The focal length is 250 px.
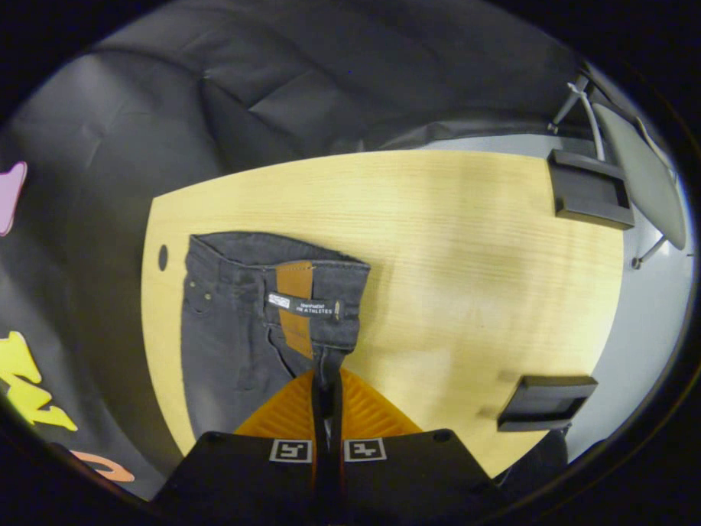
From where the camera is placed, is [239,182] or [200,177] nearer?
[239,182]

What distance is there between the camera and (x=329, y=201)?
0.678 feet

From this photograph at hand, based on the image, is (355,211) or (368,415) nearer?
(368,415)

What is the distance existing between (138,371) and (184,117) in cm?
74.0

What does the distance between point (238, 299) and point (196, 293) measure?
0.10 metres

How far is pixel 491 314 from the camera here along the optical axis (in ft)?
0.48

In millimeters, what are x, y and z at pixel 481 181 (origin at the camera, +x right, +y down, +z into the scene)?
(98, -68, 154)

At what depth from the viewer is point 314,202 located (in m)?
0.21

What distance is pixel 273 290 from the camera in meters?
0.21

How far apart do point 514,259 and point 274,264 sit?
198 mm

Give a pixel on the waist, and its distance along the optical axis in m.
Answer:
(293, 276), 0.195 m

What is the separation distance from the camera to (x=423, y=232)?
0.17 metres

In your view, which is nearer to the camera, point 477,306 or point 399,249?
point 477,306

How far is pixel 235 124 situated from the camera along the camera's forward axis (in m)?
0.55

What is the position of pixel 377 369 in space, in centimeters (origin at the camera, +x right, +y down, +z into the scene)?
(2.3, 9.5, 17.7)

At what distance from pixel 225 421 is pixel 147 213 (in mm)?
525

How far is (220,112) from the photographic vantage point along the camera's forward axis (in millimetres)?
485

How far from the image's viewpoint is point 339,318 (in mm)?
168
